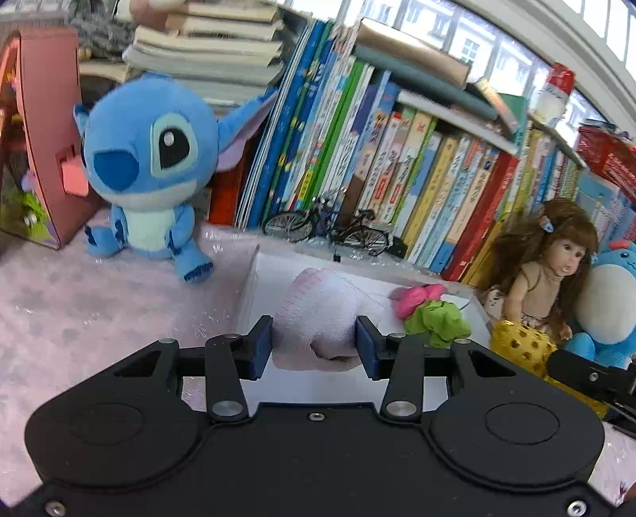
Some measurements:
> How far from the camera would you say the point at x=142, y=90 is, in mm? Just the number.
191
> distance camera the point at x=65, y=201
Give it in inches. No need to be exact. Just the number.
10
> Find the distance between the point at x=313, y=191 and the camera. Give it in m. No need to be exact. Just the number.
0.39
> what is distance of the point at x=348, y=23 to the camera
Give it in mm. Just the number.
507
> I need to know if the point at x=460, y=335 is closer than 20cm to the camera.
no
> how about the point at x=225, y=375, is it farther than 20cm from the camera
no
